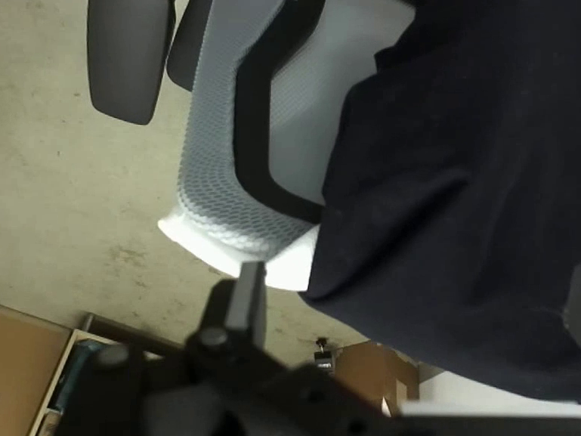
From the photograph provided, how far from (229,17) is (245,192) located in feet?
0.90

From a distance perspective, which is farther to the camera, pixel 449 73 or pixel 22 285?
pixel 22 285

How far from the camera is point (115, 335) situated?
9.601ft

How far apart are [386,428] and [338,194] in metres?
0.16

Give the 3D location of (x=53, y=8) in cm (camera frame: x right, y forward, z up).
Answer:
(-63.2, 151.0, 55.9)

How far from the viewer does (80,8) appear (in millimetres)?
1500

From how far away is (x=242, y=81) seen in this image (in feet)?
1.31

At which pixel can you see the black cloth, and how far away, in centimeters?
[530,158], 21.5 centimeters

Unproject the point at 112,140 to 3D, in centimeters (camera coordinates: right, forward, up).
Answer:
(-58.6, 186.1, 25.8)

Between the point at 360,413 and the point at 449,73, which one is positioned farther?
the point at 449,73

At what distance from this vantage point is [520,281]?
0.21 metres

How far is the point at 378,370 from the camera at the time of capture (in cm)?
257.4

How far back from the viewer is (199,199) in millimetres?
276

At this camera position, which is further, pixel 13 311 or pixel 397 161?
pixel 13 311

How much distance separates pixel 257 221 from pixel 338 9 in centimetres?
36.2

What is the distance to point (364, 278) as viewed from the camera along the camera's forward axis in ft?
0.74

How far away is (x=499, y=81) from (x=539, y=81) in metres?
0.02

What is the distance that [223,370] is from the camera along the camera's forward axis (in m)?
0.11
